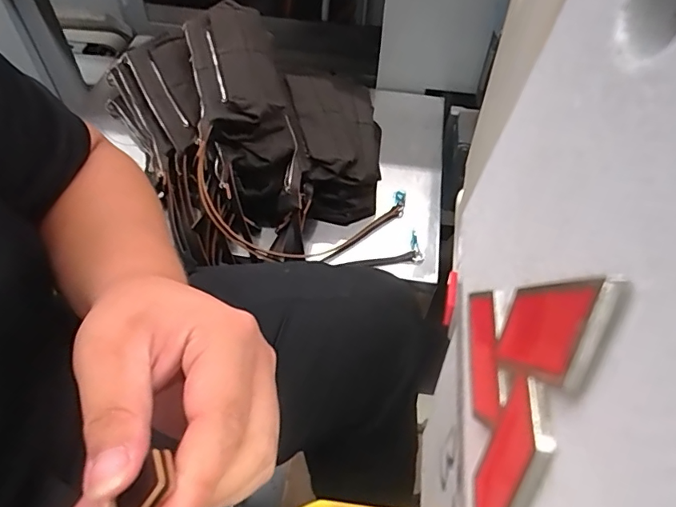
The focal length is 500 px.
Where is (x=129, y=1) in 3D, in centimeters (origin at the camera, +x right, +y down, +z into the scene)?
(-62.1, -74.9, 148.8)

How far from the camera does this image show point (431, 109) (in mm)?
994

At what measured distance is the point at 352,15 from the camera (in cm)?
143.1

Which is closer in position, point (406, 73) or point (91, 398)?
point (91, 398)

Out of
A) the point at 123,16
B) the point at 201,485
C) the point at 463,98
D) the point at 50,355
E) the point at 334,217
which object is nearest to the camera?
the point at 201,485

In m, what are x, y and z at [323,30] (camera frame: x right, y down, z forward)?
(-0.040, -0.626, 1.407)

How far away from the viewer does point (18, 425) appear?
1.037 feet

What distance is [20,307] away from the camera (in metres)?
0.30

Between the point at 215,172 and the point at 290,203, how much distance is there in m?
0.12

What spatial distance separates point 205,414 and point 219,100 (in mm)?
618

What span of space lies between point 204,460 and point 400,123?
0.91m

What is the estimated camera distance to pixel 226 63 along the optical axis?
0.75 meters

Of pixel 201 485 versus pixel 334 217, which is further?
pixel 334 217

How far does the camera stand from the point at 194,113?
2.532 feet

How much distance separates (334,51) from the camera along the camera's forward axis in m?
1.38

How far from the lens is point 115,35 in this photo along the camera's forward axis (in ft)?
4.98

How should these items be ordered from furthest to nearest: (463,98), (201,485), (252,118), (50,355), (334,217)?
(463,98), (334,217), (252,118), (50,355), (201,485)

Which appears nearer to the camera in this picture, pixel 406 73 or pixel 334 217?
pixel 334 217

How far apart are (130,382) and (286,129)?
61.9 cm

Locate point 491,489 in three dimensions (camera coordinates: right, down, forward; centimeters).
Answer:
(1.8, 2.8, 5.9)

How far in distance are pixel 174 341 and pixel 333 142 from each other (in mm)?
608

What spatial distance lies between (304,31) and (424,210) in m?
0.85

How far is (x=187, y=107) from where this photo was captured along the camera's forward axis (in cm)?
78.1
